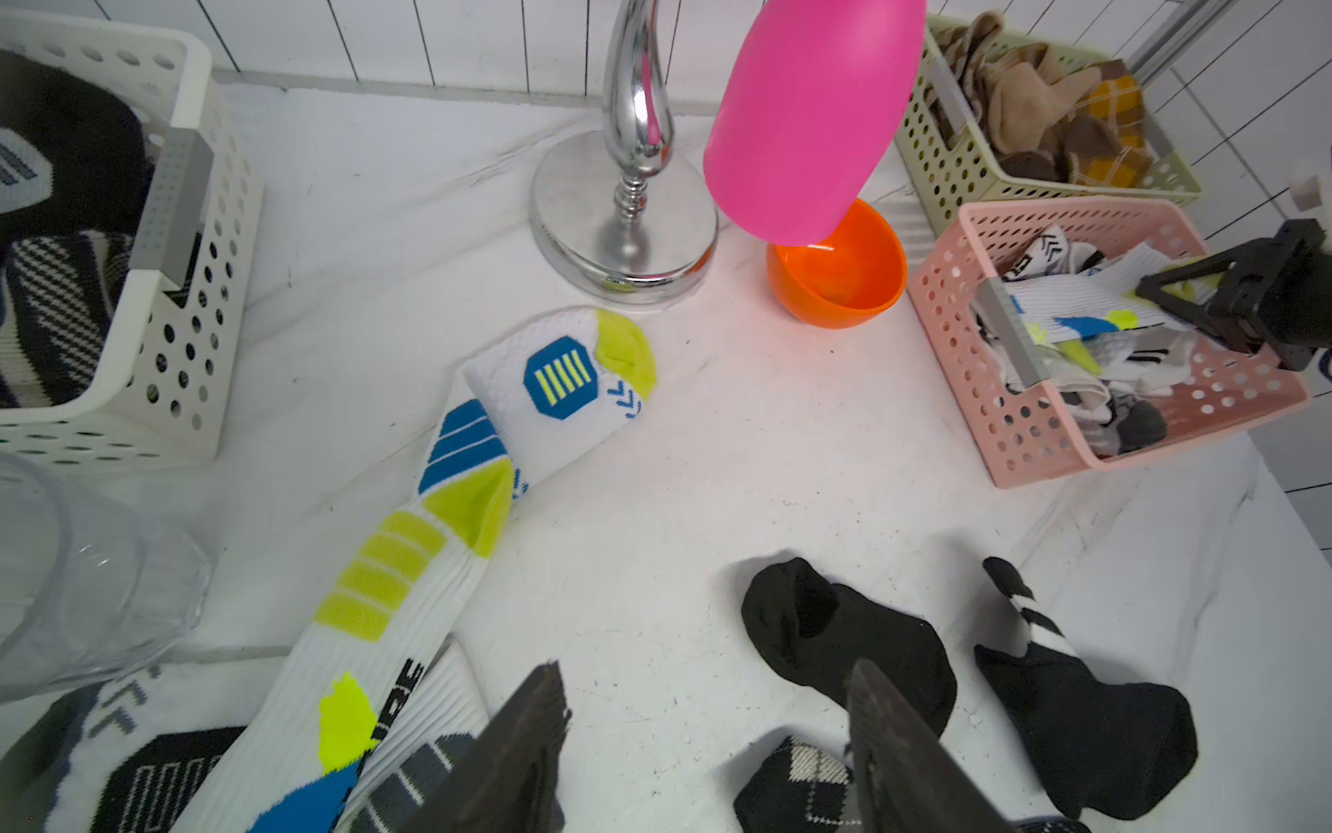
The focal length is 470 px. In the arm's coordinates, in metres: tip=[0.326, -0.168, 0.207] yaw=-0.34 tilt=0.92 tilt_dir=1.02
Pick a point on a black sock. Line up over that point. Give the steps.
Black sock: at (816, 626)
Where the gripper would land: (596, 658)
Gap right in the picture ≈ 0.125 m
Gap up in the picture ≈ 0.016 m
Picture right, in the arm's axes = (cos(yaw), sin(yaw)) = (cos(-0.34), sin(-0.34)) = (0.943, -0.333)
Picture up, in the arm's axes = (-sin(yaw), cos(yaw)) = (0.333, 0.943)
Move = gap right · picture right + gap up · picture up = 0.125 · (0.943, -0.333) + 0.016 · (0.333, 0.943) = (0.123, -0.027) m
New position = tip + move = (0.326, -0.168) + (0.123, -0.027) = (0.449, -0.195) m
Length of the move = √(0.123² + (-0.027)²) = 0.126 m
Already lined up (within 0.02 m)? 0.126 ≥ 0.02, so no
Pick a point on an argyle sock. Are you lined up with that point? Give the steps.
Argyle sock: at (279, 782)
Where the gripper would land: (596, 658)
Gap right in the picture ≈ -0.128 m
Gap up in the picture ≈ -0.041 m
Picture right, in the arm's axes = (cos(yaw), sin(yaw)) = (cos(-0.34), sin(-0.34)) = (0.943, -0.333)
Picture up, in the arm's axes = (-sin(yaw), cos(yaw)) = (0.333, 0.943)
Move = gap right · picture right + gap up · picture up = -0.128 · (0.943, -0.333) + (-0.041) · (0.333, 0.943) = (-0.134, 0.004) m
New position = tip + move = (0.326, -0.168) + (-0.134, 0.004) = (0.192, -0.164) m
Length of the move = √((-0.134)² + 0.004²) = 0.134 m
Lined up (within 0.02 m)? 0.134 ≥ 0.02, so no
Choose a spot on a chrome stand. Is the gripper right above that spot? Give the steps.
Chrome stand: at (626, 238)
Where the gripper would land: (596, 658)
Gap right in the picture ≈ -0.001 m
Gap up in the picture ≈ 0.265 m
Picture right, in the arm's axes = (cos(yaw), sin(yaw)) = (cos(-0.34), sin(-0.34)) = (0.943, -0.333)
Picture up, in the arm's axes = (-sin(yaw), cos(yaw)) = (0.333, 0.943)
Move = gap right · picture right + gap up · picture up = -0.001 · (0.943, -0.333) + 0.265 · (0.333, 0.943) = (0.087, 0.250) m
New position = tip + move = (0.326, -0.168) + (0.087, 0.250) = (0.413, 0.082) m
Length of the move = √(0.087² + 0.250²) = 0.265 m
Lined up (within 0.02 m)? 0.265 ≥ 0.02, so no
